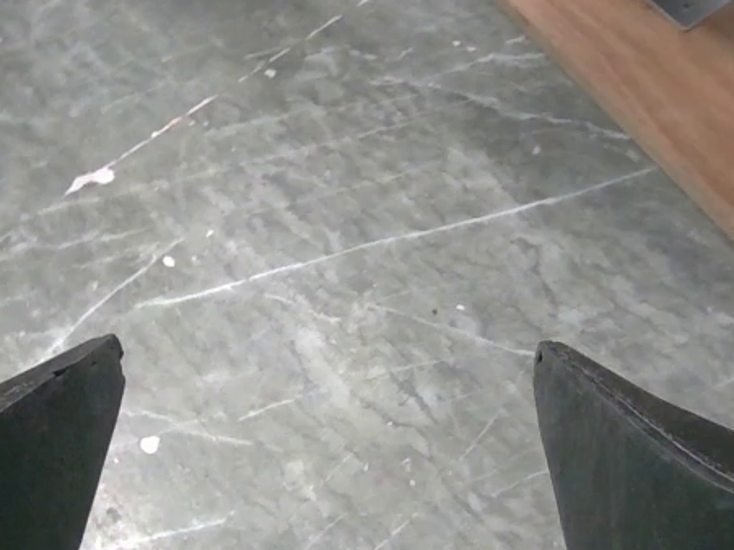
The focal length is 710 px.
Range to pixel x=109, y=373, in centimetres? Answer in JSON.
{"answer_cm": 14}

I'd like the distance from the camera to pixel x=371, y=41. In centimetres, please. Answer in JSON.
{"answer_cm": 46}

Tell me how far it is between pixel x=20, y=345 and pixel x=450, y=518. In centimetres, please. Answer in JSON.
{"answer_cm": 26}

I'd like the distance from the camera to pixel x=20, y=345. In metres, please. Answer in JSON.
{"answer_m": 0.40}

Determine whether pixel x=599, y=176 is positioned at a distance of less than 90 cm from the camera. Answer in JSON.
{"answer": true}

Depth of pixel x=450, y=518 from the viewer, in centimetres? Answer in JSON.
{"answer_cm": 34}

